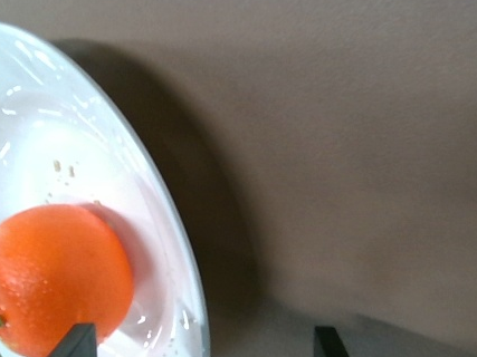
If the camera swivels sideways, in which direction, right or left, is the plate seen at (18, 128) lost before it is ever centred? right
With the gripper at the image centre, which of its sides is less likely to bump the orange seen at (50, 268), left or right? right
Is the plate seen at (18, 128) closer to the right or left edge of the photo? left
